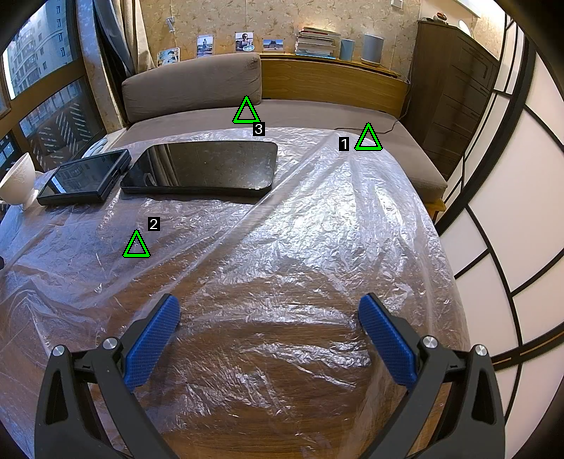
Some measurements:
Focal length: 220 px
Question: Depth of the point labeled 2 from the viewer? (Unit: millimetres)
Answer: Roughly 128 millimeters.

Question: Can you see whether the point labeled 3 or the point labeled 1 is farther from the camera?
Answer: The point labeled 3.

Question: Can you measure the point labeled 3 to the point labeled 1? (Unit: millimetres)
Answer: Roughly 693 millimeters.

